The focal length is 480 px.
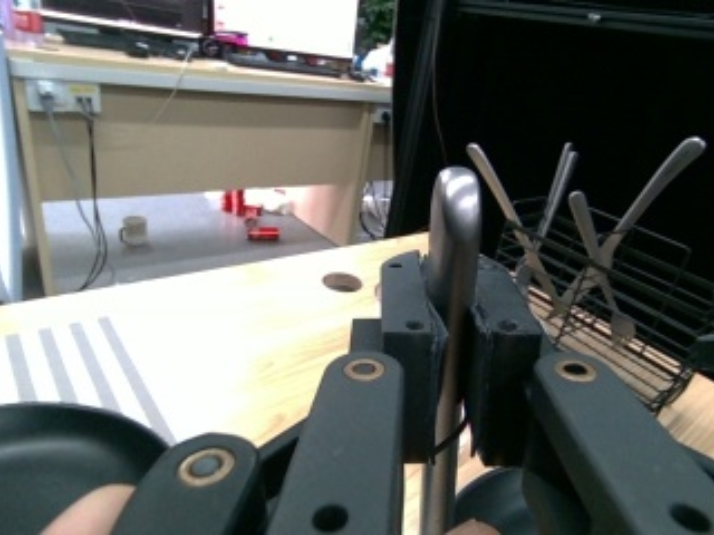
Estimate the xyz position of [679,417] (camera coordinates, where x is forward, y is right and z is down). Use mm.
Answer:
(437, 308, 144)

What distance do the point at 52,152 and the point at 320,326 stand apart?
1292 mm

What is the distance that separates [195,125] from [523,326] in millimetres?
1704

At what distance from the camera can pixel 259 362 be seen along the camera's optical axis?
0.438 m

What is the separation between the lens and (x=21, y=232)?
1523 mm

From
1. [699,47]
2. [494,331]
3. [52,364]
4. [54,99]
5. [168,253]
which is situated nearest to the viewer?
[494,331]

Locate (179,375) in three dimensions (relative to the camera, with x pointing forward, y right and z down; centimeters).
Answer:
(41.0, -14.5, 8.9)

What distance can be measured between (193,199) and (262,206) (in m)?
0.354

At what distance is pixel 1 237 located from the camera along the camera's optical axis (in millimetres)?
1665

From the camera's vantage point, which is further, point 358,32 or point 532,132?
point 358,32

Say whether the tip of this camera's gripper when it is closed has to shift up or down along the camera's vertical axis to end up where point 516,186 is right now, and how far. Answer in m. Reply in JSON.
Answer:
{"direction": "up", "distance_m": 0.266}

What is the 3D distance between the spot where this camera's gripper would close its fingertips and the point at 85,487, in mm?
289

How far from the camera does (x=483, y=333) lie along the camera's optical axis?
0.080m

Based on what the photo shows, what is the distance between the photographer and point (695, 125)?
1048 millimetres

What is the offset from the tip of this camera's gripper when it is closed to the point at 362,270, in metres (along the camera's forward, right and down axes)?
(0.519, -0.011, -0.002)

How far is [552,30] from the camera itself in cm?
129.7

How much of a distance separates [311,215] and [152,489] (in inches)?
95.38

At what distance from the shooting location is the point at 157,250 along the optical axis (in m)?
2.010

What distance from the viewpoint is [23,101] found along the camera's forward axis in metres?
1.334

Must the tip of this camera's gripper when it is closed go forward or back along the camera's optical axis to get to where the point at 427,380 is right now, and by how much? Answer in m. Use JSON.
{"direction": "back", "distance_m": 0.031}

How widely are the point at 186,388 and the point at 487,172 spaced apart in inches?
13.16

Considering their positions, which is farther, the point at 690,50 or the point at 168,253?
the point at 168,253

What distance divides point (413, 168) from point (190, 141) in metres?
0.749

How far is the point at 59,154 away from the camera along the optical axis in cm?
143.6

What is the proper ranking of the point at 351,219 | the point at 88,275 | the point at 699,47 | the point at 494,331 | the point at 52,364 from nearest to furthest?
the point at 494,331 < the point at 52,364 < the point at 699,47 < the point at 88,275 < the point at 351,219

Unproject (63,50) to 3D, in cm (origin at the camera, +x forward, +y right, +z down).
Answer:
(146.2, -84.9, -63.3)
